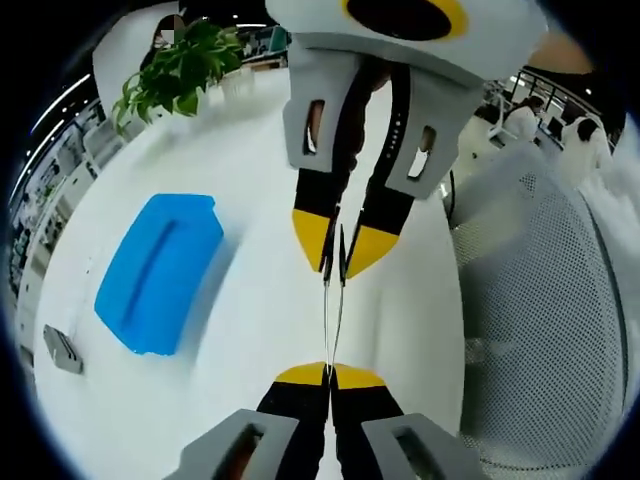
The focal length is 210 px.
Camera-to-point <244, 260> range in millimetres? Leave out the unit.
203

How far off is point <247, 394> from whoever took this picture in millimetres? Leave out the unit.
139

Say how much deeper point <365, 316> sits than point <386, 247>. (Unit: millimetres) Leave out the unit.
70

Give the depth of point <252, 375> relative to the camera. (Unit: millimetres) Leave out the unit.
148

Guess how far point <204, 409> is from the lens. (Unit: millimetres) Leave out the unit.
126

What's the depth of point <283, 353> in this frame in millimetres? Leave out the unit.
159

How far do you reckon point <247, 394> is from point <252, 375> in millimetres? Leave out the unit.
18

